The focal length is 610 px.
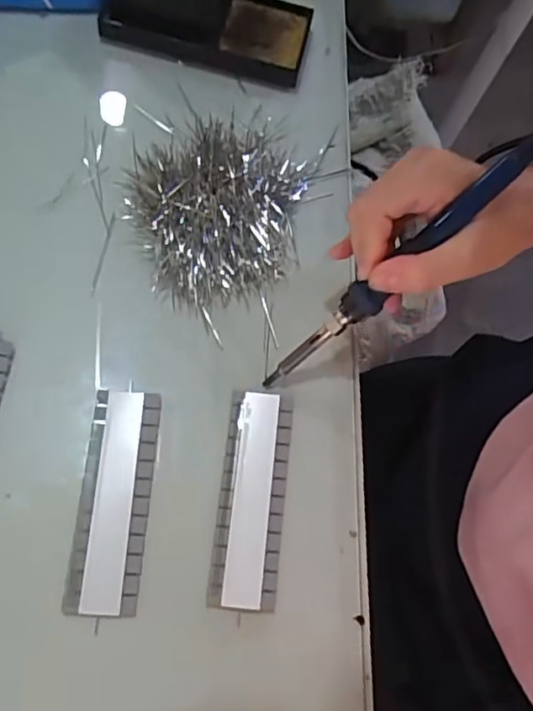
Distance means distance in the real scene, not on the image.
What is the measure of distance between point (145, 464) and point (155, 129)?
24.7 cm

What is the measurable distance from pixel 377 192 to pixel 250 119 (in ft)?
0.579

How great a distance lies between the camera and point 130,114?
44.1cm

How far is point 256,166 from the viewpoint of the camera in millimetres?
465

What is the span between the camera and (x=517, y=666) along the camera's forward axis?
0.402 m

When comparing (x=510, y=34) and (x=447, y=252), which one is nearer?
(x=447, y=252)

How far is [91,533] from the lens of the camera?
0.343m

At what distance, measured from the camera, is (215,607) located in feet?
1.116

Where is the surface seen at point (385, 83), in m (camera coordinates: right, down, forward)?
(0.194, -0.445, 1.016)

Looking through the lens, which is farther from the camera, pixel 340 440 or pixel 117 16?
pixel 117 16

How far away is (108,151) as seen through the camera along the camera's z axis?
0.438 m

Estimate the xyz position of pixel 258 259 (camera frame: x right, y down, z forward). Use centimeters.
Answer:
(-0.6, -6.6, 42.6)

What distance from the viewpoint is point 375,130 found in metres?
1.002

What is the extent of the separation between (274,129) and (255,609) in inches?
13.55

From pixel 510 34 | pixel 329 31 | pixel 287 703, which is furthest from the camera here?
pixel 510 34

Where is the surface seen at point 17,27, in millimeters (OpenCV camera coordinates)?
(-194, -255, 474)

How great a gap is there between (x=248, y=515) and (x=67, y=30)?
15.66 inches

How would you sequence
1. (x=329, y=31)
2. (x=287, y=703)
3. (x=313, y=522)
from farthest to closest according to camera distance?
1. (x=329, y=31)
2. (x=313, y=522)
3. (x=287, y=703)

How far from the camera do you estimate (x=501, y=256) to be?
1.170 ft

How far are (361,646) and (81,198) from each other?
0.341 meters

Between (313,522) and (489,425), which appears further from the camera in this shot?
(489,425)

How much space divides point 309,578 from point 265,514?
44 millimetres

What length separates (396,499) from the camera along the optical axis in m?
0.488
